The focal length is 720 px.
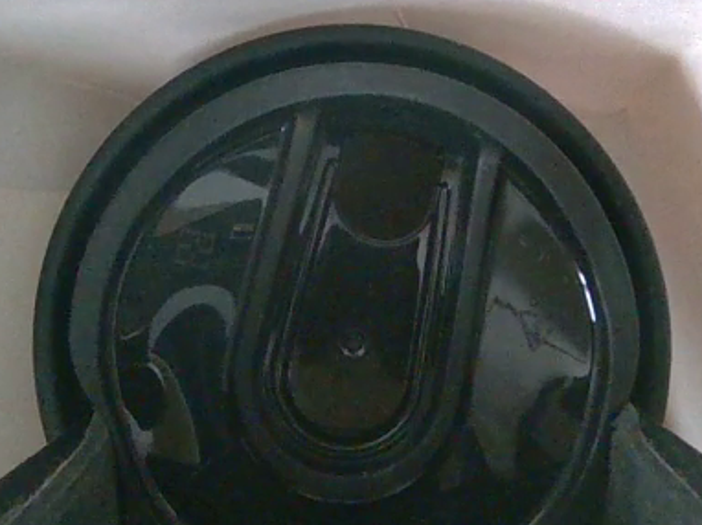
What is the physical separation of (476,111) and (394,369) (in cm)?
3.9

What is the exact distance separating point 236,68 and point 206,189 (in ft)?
0.060

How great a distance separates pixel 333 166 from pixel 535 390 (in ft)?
0.142

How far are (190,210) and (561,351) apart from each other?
0.057 meters

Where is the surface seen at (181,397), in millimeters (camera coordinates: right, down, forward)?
(-24, 19, 103)

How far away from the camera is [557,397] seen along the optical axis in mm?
105

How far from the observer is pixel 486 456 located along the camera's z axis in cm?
10.5

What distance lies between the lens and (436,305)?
10.5cm

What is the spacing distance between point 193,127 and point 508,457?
6.5 centimetres

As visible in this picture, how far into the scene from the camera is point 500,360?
0.345 feet

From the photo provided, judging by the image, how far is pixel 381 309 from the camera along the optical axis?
10.6 centimetres

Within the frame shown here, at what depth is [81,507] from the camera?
0.085m

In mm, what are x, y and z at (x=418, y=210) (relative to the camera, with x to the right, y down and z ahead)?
(10, -8, 106)

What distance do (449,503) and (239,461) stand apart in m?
0.030

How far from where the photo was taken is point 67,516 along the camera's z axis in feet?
0.265

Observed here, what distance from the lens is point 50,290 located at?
3.87 inches

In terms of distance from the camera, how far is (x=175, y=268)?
105 mm

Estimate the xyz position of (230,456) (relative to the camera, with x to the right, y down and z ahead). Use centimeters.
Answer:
(-1.7, 2.7, 10.3)
